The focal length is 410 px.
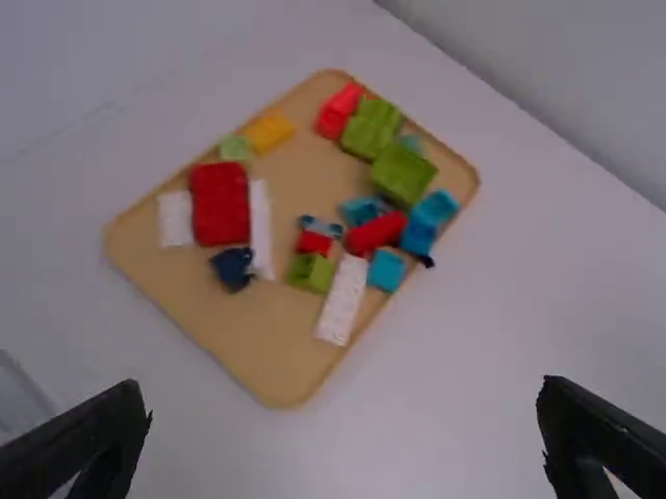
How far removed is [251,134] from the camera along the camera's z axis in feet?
1.555

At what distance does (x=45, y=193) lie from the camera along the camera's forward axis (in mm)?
421

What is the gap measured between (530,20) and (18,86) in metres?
0.609

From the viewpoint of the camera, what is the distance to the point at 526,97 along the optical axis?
0.615 meters

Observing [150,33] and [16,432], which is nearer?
[16,432]

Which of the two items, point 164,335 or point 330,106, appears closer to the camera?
point 164,335

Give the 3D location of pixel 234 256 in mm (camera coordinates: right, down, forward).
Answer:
(-102, 3, 388)

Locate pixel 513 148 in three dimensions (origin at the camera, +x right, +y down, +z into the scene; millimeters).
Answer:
(239, -147, 564)

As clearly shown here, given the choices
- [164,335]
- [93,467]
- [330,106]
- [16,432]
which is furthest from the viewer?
[330,106]

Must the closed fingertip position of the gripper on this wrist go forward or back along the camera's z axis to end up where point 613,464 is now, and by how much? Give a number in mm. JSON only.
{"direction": "back", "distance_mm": 25}

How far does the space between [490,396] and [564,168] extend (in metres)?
0.346

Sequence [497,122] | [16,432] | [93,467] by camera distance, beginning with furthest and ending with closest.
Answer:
[497,122]
[16,432]
[93,467]

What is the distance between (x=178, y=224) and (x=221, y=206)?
0.159ft

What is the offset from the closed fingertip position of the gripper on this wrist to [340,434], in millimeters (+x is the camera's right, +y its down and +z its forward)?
(-2, 130, 275)

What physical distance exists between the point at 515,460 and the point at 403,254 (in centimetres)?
23.1

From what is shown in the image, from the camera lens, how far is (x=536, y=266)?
1.589ft

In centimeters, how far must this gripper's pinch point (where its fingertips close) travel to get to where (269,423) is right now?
30.1

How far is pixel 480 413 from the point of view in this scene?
1.308ft

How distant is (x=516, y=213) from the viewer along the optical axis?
514 millimetres

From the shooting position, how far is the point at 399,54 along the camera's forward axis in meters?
0.608

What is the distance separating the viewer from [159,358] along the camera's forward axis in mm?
371

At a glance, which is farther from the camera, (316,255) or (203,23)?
(203,23)

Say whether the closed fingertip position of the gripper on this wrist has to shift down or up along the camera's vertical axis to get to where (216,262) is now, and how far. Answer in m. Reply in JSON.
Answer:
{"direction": "up", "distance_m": 0.026}

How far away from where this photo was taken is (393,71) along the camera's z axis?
1.934 ft

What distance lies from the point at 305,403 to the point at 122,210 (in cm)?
27.7

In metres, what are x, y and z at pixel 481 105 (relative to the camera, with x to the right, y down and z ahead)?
(0.203, -0.216, 0.590)

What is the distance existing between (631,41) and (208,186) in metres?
0.527
